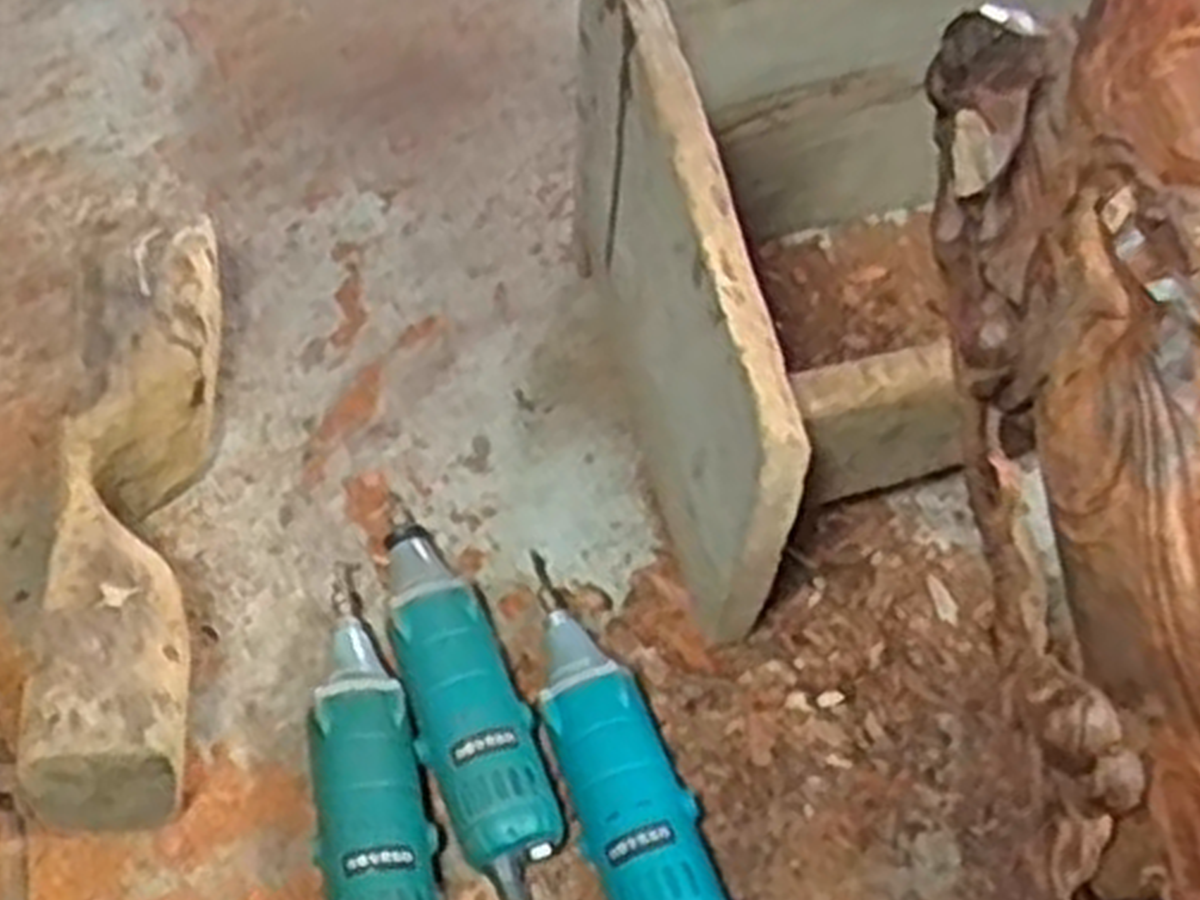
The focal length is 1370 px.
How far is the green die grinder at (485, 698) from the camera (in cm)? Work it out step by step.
Edge pixels: (412, 523), (518, 863)
Physical size: about 18.7 cm
Size in the image = sqrt((518 - 412)^2 + (863 - 523)^2) = 356 px
Distance from the camera = focal length * physical size / size in the image = 1370 * 18.7 / 356 = 72.0 cm
